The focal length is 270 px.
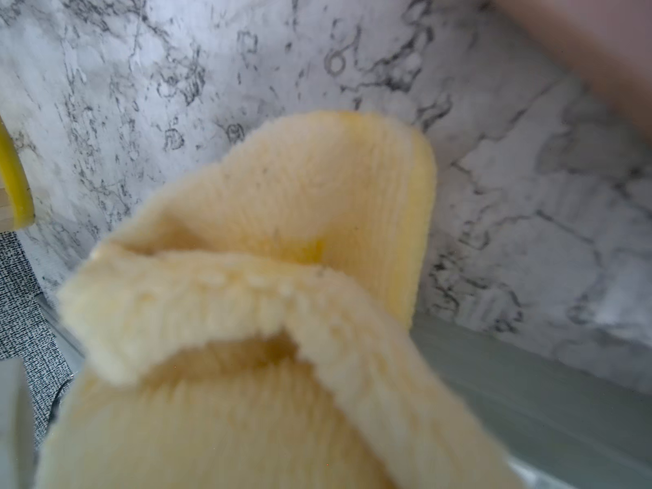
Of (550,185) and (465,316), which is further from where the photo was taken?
(465,316)

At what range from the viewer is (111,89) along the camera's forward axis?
13.0 centimetres

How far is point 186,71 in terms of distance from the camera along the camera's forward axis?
0.340ft

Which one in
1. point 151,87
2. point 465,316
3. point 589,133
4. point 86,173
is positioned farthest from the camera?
point 86,173

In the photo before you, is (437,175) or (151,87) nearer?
(437,175)

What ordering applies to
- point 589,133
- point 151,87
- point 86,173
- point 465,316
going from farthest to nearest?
point 86,173, point 151,87, point 465,316, point 589,133

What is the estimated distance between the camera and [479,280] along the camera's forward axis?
8.1cm

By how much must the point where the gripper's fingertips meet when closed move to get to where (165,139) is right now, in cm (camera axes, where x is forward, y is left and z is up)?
(2.8, 7.1, 9.5)

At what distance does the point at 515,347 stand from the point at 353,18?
9.7 centimetres

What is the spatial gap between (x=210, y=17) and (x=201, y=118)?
3.3cm

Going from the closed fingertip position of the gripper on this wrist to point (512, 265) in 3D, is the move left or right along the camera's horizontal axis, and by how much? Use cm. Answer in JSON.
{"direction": "right", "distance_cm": 5.4}

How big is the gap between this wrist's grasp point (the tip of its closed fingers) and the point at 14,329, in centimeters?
65.2

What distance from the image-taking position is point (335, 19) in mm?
74

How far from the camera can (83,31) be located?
12.4 centimetres

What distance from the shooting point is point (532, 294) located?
0.249 feet

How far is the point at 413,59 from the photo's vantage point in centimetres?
6.9

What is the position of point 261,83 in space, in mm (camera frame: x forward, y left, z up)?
(91, 22, 51)

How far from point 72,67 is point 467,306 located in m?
0.218

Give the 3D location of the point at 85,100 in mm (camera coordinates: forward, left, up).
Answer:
(145, 136, 76)

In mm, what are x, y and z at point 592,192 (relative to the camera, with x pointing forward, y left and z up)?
(63, -58, 10)

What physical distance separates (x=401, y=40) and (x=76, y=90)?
0.181m

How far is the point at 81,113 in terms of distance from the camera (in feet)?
0.497

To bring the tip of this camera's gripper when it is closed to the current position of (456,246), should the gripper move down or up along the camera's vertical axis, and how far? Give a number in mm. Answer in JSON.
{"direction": "up", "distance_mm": 48}

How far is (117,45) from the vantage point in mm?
117

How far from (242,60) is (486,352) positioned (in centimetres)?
11.7

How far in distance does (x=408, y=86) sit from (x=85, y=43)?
6.34 inches

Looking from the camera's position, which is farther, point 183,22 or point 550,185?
point 183,22
